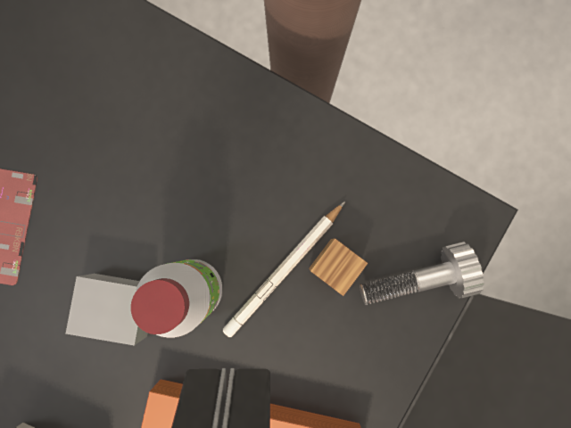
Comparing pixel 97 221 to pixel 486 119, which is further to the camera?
pixel 486 119

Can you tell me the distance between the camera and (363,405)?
1.127 ft

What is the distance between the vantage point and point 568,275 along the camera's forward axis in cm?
112.9

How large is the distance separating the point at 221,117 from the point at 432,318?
0.223 metres

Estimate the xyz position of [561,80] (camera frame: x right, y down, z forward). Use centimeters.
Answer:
(69.7, -33.7, 115.7)

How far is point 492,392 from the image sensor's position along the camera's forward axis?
33.20 inches

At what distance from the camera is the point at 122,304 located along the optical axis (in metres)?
0.319

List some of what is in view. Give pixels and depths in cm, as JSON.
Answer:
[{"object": "bolt", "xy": [451, 272], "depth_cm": 32.2}, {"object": "bottle", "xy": [176, 298], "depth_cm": 25.5}, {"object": "block", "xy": [337, 266], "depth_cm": 32.1}, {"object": "pencil", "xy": [281, 272], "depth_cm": 34.1}]

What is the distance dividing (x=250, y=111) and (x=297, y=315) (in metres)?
0.161

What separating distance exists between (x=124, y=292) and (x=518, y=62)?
3.870ft

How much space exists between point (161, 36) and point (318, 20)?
0.127 meters

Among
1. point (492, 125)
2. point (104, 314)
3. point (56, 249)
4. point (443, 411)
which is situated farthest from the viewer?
point (492, 125)

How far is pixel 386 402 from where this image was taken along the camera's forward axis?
0.344 metres

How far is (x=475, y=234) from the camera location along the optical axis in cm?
35.0

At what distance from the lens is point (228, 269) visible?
35.0 centimetres

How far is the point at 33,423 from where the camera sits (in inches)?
13.53

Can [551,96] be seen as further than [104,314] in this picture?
Yes

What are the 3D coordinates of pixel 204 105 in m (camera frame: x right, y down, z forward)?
(-0.063, -0.084, 0.357)
